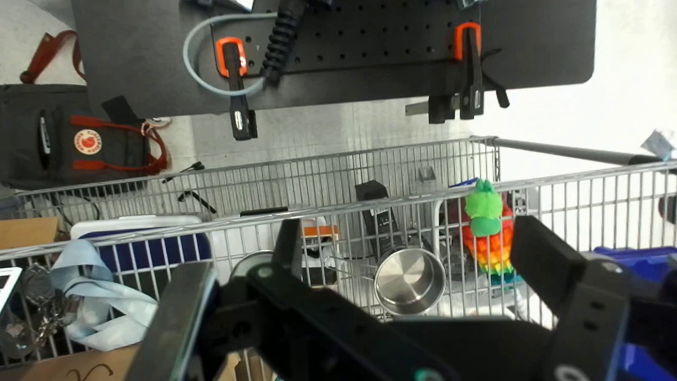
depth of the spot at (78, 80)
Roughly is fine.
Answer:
1097 mm
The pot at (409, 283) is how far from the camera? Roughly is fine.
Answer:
529 mm
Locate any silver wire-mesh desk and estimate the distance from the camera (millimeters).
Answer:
This photo doesn't show any silver wire-mesh desk.
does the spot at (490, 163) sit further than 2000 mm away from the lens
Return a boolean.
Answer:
false
